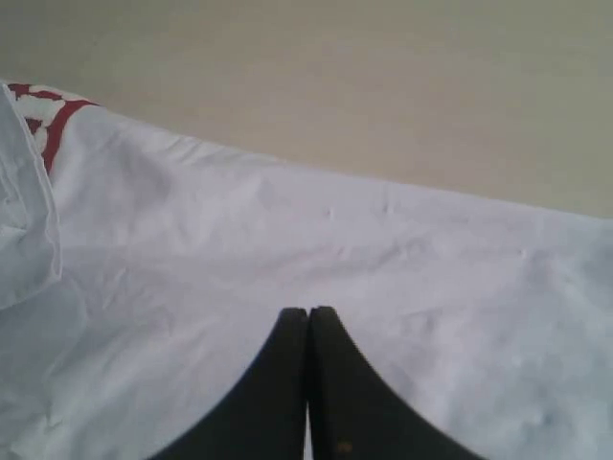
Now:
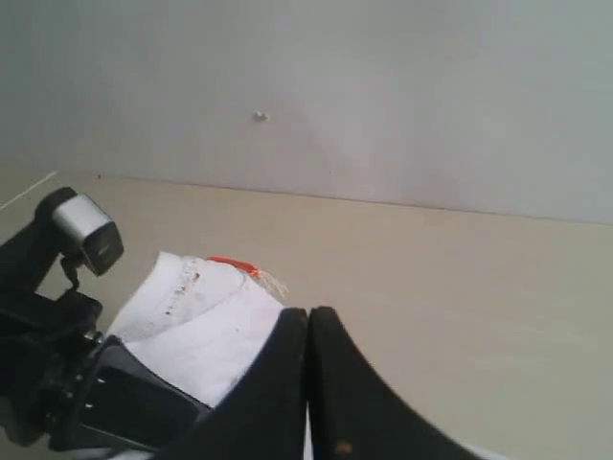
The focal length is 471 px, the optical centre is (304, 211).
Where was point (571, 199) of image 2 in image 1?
out of view
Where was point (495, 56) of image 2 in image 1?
out of view
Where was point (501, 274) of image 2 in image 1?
[556, 32]
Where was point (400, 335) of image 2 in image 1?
[413, 105]
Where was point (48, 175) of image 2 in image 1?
out of view
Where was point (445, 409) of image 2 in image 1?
[462, 188]
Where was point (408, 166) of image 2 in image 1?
out of view
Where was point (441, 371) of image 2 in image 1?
[461, 146]
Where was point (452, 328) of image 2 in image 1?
[482, 96]
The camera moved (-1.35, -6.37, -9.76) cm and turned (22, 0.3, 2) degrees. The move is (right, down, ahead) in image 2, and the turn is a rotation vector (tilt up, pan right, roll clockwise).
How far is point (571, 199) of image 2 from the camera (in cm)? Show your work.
Same point in image 1: out of view, so can't triangulate
Depth by eye ≈ 53.5 cm
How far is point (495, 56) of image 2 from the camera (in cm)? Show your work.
Same point in image 1: out of view, so can't triangulate
Depth by eye ≈ 47.2 cm
